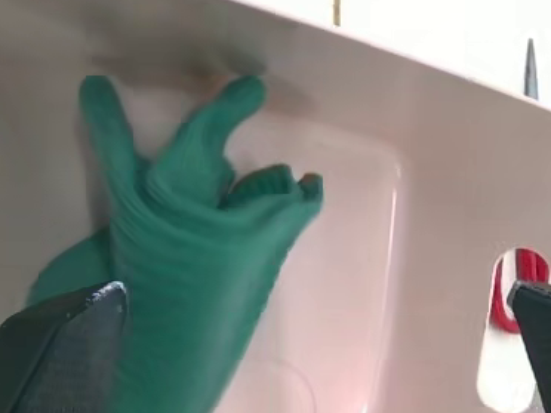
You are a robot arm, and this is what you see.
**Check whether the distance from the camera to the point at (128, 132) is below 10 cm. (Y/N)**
N.

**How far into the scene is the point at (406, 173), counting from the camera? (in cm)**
26.3 cm.

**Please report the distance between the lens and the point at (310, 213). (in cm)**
18.3 cm.

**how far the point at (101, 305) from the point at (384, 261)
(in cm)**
20.0 cm.

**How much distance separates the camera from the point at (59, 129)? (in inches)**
6.7 in.

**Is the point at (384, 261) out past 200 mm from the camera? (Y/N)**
Y.

